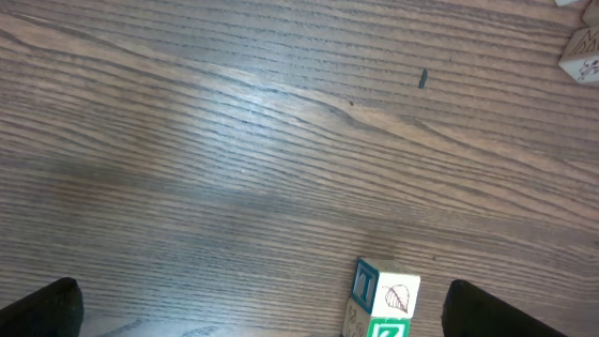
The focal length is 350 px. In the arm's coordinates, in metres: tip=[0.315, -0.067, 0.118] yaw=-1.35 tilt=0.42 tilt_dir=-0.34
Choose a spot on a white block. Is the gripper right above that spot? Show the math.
White block: at (579, 62)
Where the gripper would land: (209, 208)
Offset right in the picture ≈ 0.268 m
Offset up in the picture ≈ 0.102 m
Picture right, in the arm's axes = (cos(yaw), sin(yaw)) = (cos(-1.35), sin(-1.35)) = (0.219, -0.976)
Picture up, in the arm's axes = (-sin(yaw), cos(yaw)) = (0.976, 0.219)
Move = offset right * picture right + offset up * picture up = 0.268 * (0.219, -0.976) + 0.102 * (0.976, 0.219) = (0.158, -0.239) m
Target = tip + move = (0.315, -0.067) + (0.158, -0.239) = (0.473, -0.306) m
Length of the move = sqrt(0.158^2 + (-0.239)^2) = 0.287 m
Lined up (within 0.02 m)? 0.287 >= 0.02, so no
